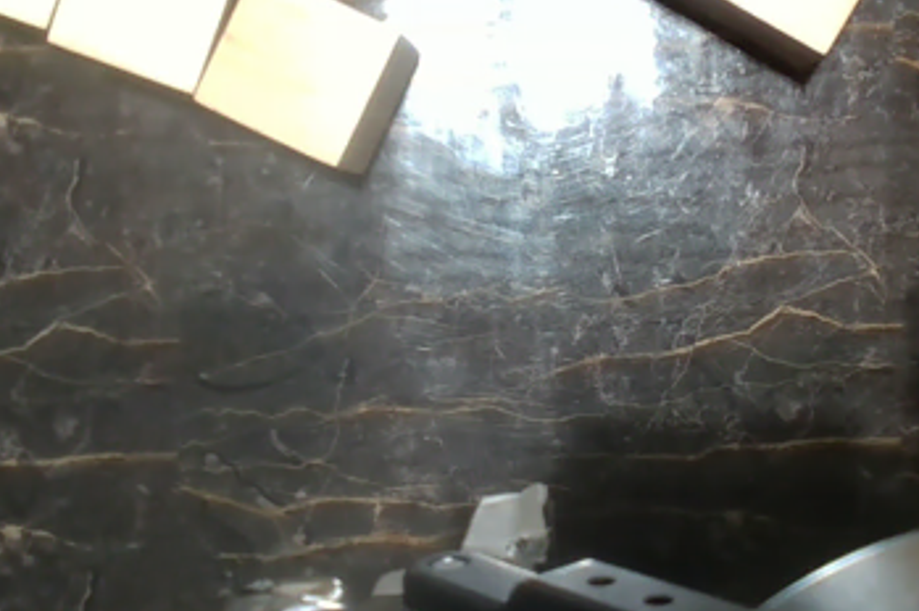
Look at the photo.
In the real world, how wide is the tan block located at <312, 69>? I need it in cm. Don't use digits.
Six centimetres

